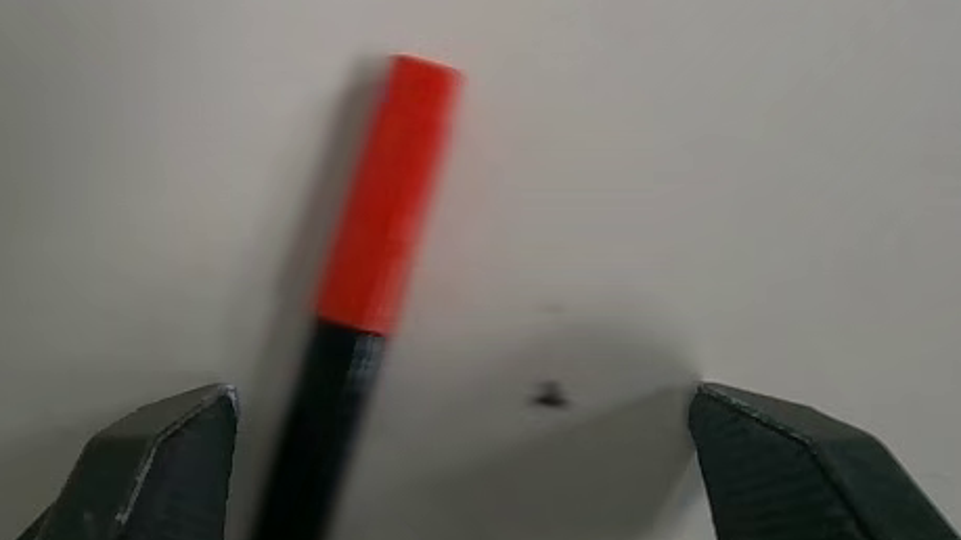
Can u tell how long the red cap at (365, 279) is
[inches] Around 1.3 in.
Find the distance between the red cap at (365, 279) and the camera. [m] Around 0.104 m.
